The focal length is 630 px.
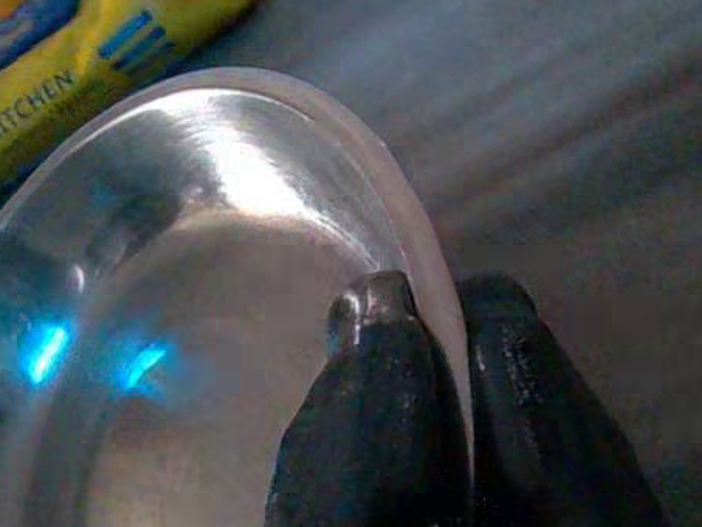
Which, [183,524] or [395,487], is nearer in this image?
[395,487]

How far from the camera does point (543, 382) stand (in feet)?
0.22

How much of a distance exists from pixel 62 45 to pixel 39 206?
0.17 metres

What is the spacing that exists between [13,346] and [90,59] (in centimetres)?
17.7

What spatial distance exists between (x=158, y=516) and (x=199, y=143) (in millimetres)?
86

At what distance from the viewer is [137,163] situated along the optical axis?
163 millimetres

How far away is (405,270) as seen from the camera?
0.09 m

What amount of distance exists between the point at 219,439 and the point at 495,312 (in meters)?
0.09

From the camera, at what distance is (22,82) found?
315 mm

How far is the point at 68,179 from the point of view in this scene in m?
0.17

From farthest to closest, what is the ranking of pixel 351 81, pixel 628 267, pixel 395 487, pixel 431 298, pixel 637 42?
pixel 351 81 → pixel 637 42 → pixel 628 267 → pixel 431 298 → pixel 395 487

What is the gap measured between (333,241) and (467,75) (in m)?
0.08

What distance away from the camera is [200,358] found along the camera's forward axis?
15.9 centimetres

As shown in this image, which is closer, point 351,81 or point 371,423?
point 371,423

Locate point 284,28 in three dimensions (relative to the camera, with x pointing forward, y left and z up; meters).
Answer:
(0.287, 0.030, 0.107)

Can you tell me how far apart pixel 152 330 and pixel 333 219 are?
6.7 cm

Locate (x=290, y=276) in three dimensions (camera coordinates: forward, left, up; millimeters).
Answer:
(147, 14, -3)

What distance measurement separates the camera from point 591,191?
0.14 m

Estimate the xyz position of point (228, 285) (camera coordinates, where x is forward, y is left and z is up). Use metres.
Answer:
(0.160, 0.031, -0.006)

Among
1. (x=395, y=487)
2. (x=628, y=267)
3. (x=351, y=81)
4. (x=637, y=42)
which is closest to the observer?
(x=395, y=487)

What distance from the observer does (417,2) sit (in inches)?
9.05

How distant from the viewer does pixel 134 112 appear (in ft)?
0.50

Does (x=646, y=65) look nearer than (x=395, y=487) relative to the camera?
No
